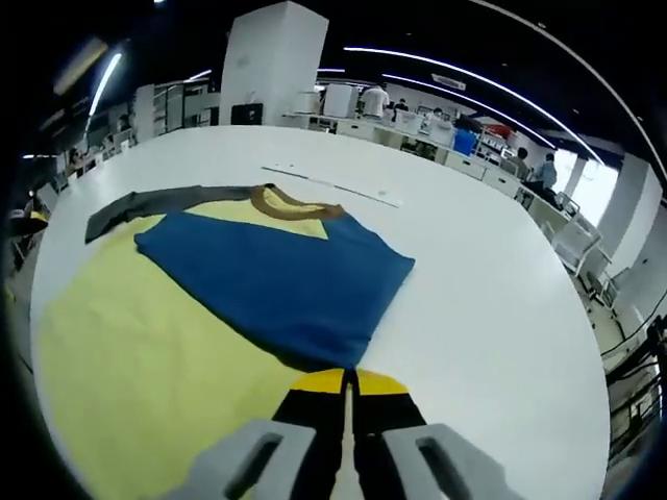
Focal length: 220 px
point column 312, row 208 distance to camera = 28 cm.
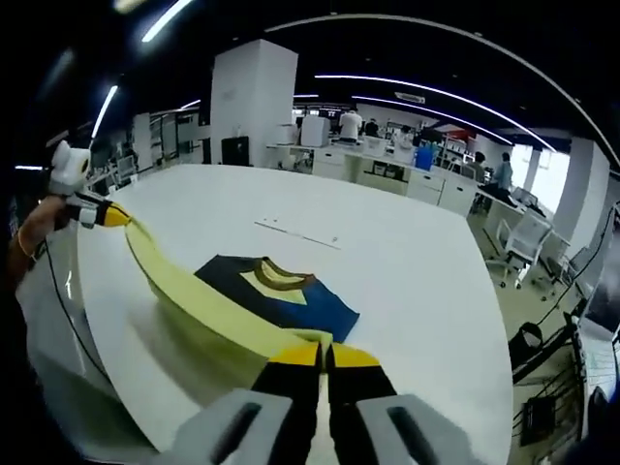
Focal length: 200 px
point column 349, row 362 distance to camera = 8 cm.
